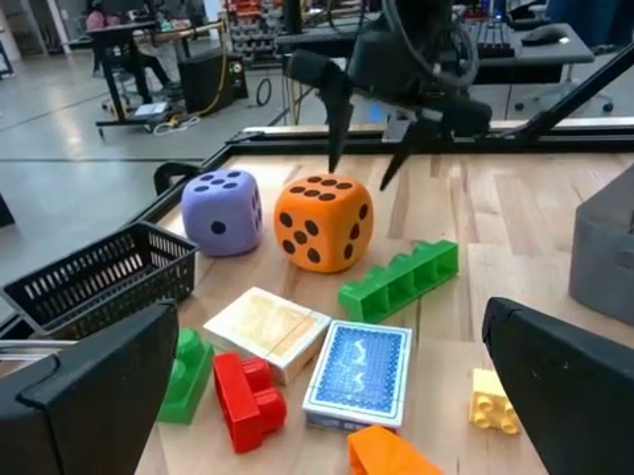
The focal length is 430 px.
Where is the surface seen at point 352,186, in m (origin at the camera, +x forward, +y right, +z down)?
(0.435, 0.035, -0.051)

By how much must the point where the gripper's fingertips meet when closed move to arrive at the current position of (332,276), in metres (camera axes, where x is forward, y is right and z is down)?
(0.333, 0.010, 0.020)

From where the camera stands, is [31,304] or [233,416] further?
[31,304]

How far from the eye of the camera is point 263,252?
0.493 m

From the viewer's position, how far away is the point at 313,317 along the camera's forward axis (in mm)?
360

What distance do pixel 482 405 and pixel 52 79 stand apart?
23.265ft

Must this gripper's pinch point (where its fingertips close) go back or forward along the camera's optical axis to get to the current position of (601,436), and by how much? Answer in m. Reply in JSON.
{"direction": "back", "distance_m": 0.036}

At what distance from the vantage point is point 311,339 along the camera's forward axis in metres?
0.340

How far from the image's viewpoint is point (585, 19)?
9.754 ft

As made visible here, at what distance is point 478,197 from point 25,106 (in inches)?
246.72

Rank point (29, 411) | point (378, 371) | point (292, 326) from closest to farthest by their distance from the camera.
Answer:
point (29, 411), point (378, 371), point (292, 326)

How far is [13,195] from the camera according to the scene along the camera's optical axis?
310.2 cm

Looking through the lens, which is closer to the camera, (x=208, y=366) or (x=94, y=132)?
(x=208, y=366)

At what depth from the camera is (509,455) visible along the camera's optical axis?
0.263 meters

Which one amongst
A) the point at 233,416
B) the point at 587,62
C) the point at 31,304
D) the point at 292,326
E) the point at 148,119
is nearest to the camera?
the point at 233,416

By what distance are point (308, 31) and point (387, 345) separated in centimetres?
113.0

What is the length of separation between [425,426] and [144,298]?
257 millimetres

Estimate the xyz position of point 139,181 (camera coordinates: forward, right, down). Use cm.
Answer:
(311.2, -132.0, -41.5)

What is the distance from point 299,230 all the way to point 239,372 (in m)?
0.173

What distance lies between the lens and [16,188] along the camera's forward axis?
3229mm

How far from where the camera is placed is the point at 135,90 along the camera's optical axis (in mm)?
4407

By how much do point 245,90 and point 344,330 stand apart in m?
4.712

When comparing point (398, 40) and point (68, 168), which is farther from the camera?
point (68, 168)

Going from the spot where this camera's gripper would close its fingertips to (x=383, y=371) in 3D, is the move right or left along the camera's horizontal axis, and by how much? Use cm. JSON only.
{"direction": "right", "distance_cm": 4.2}

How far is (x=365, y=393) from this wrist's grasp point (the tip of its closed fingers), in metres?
0.200

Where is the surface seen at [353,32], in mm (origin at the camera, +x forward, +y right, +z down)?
(1151, 96, -548)

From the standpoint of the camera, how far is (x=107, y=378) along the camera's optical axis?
0.237ft
